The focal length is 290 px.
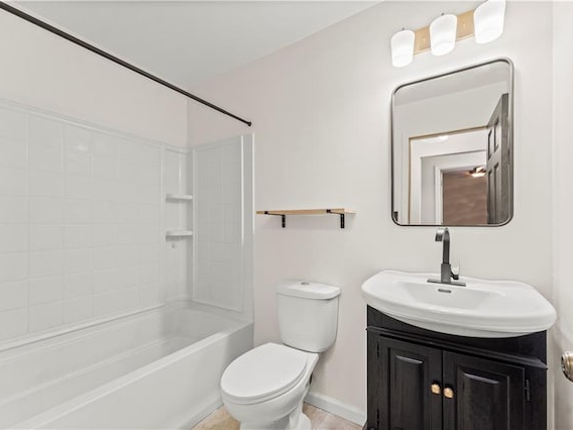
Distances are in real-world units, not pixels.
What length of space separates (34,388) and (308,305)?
1.64m

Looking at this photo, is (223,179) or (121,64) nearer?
(121,64)

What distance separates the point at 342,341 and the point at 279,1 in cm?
204

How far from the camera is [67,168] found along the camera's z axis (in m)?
1.90

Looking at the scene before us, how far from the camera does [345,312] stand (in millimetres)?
1737

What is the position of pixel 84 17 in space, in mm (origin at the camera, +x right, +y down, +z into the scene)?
(-1237, -1210, 1792)

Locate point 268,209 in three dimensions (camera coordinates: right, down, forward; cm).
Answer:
(-13, -4, 209)

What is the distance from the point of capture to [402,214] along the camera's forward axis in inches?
60.6

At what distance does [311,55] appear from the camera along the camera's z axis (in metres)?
1.89

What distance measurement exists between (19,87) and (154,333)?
188 cm

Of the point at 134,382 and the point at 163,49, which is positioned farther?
the point at 163,49

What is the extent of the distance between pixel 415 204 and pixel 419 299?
0.50 meters

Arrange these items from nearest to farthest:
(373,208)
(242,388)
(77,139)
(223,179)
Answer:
(242,388), (373,208), (77,139), (223,179)

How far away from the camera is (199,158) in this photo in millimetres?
2584

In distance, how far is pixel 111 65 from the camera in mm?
2162

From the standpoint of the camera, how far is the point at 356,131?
66.7 inches

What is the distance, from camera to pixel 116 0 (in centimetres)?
165

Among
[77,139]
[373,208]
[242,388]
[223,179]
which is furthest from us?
[223,179]

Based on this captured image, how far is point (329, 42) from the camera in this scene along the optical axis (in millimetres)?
1817

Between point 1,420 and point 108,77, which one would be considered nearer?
point 1,420

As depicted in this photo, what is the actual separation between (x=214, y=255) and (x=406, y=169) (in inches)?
66.1

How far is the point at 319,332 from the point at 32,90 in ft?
7.37

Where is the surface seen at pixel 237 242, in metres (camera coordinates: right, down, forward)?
(-0.39, 0.22, 2.29)
